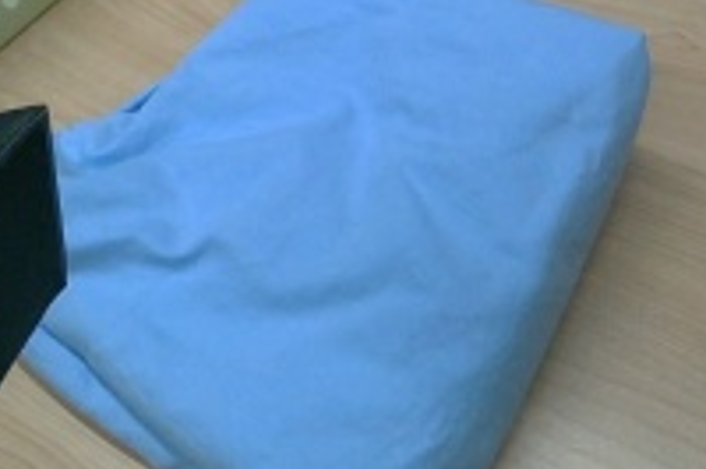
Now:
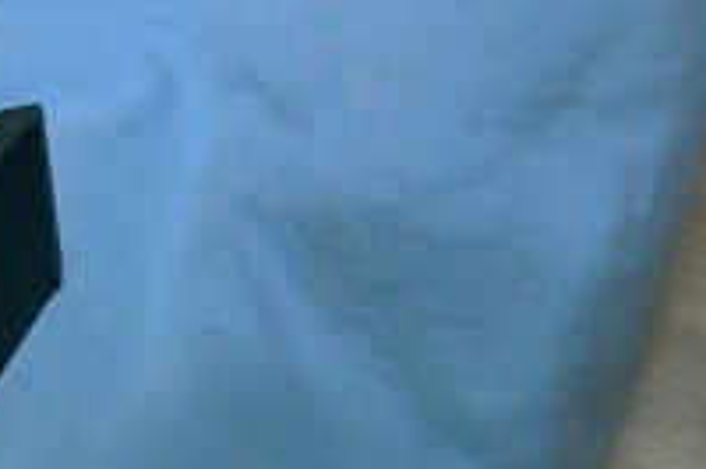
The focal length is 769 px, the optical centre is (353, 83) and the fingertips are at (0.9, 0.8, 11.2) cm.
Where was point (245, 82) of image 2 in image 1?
[398, 109]
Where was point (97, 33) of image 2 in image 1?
[306, 80]
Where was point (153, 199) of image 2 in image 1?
[348, 161]
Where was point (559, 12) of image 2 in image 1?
[562, 83]
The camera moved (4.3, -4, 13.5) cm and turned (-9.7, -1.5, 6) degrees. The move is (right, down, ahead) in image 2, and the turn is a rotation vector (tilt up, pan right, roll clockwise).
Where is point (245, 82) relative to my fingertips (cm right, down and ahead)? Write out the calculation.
Same point in image 1: (398, 109)
Lens distortion: small
Without the rotation = (398, 109) rotated by (9.7, 1.5, -6) degrees = (414, -28)
Shift in x = 414 − 245 = 169 px
Pixels from centre = 414 − 353 = 61 px
Depth = (focal length × move right − pixels from centre × move ahead) / shift = (769 × 4.3 − 61 × 13.5) / 169 = (3306.7 − 823.5) / 169 = 2483.2 / 169 = 14.7 cm
Right of the camera = (x − centre x) × depth / focal length = (245 − 353) × 14.7 / 769 = -2.1 cm
Down from the camera = (y − centre y) × depth / focal length = (82 − 83) × 14.7 / 769 = 0.0 cm
Offset = (right, down, depth) − fingertips = (-2.1, 0.0, 14.7) − (0.9, 0.8, 11.2) = (-3.0, -0.8, 3.5) cm
Would closing now pinch that exact spot? no
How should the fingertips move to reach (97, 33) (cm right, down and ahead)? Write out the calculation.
Same point in image 1: (306, 80)
Lens distortion: small
Without the rotation = (306, 80) rotated by (9.7, 1.5, -6) degrees = (319, -47)
Shift in x = 319 − 97 = 222 px
Pixels from centre = 319 − 353 = -34 px
Depth = (focal length × move right − pixels from centre × move ahead) / shift = (769 × 4.3 − (-34) × 13.5) / 222 = (3306.7 − (-459)) / 222 = 3765.7 / 222 = 17.0 cm
Right of the camera = (x − centre x) × depth / focal length = (97 − 353) × 17.0 / 769 = -5.7 cm
Down from the camera = (y − centre y) × depth / focal length = (33 − 83) × 17.0 / 769 = -1.1 cm
Offset = (right, down, depth) − fingertips = (-5.7, -1.1, 17.0) − (0.9, 0.8, 11.2) = (-6.6, -1.9, 5.8) cm
Would closing now pinch that exact spot? no
